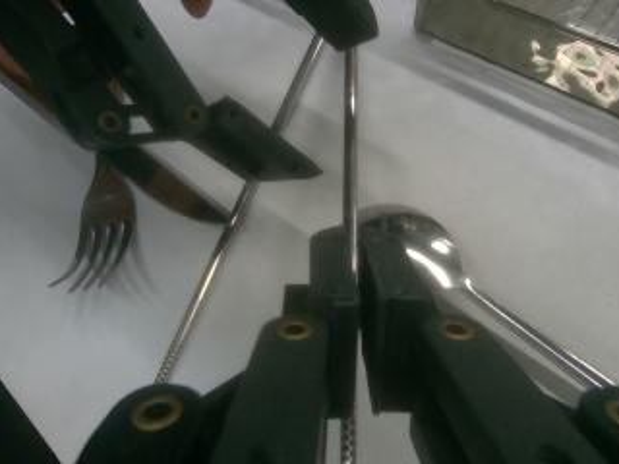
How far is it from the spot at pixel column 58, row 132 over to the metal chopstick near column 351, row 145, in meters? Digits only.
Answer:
0.148
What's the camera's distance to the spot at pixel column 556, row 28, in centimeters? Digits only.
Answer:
17.1
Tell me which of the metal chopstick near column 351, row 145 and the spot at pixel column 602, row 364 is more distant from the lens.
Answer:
metal chopstick near column 351, row 145
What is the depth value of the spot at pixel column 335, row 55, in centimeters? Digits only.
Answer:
22.1
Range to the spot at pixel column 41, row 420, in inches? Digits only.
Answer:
5.9
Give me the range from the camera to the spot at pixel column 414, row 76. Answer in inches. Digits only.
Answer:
8.2
